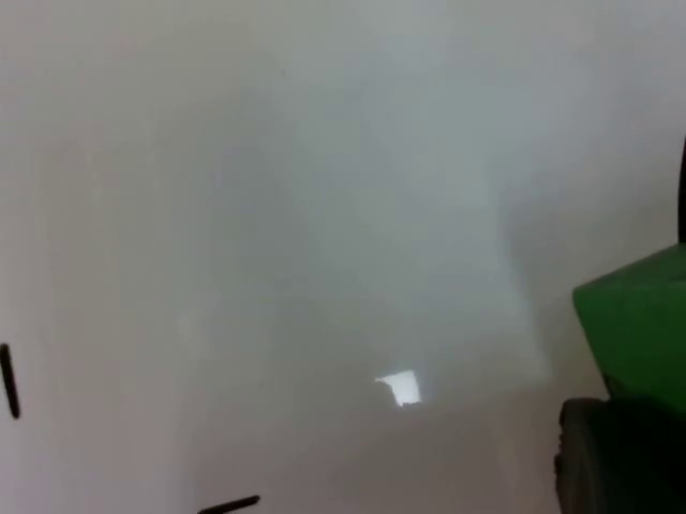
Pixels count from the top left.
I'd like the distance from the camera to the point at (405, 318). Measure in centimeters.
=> 12.9
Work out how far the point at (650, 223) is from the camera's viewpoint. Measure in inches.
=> 5.5
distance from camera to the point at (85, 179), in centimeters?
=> 12.1
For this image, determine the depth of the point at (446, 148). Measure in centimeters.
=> 13.5
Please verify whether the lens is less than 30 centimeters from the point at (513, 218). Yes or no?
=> Yes
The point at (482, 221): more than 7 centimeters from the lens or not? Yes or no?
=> Yes
